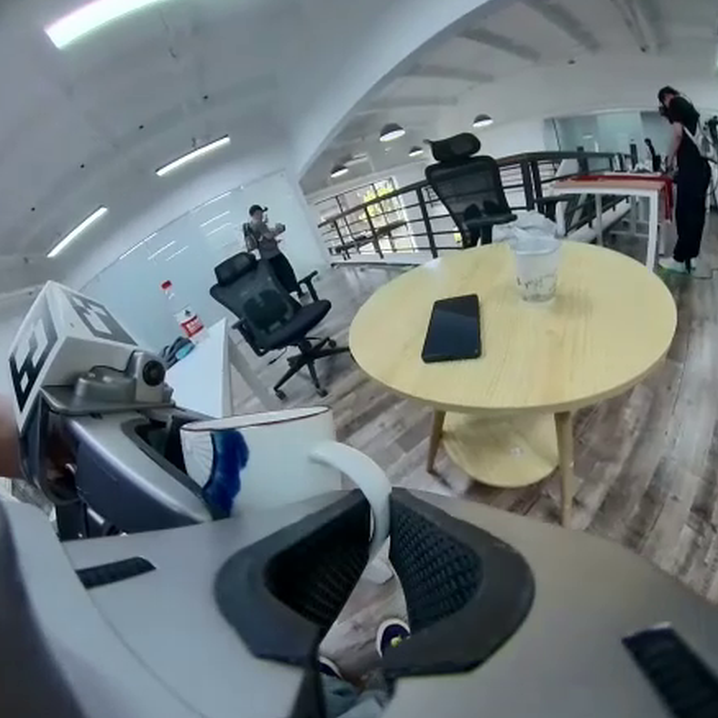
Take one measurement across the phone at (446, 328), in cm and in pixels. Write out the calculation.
Actual size: about 7.7 cm
Edge pixels: (426, 330), (479, 326)
Size in the image = sqrt((479 - 426)^2 + (330 - 326)^2) = 53 px
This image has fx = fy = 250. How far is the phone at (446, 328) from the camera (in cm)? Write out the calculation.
Distance from the camera = focal length * actual size / size in the image = 250 * 7.7 / 53 = 36.3 cm
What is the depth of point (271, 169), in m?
4.126
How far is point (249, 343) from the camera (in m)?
1.657
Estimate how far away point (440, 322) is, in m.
0.378
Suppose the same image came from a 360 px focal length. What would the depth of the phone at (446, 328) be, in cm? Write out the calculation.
Distance from the camera = focal length * actual size / size in the image = 360 * 7.7 / 53 = 52.3 cm
